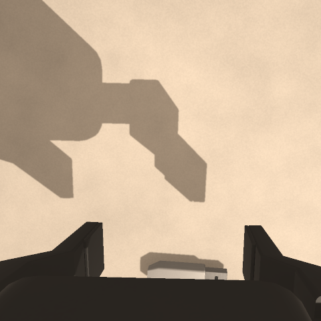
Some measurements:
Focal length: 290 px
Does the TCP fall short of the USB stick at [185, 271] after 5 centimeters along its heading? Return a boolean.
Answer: false
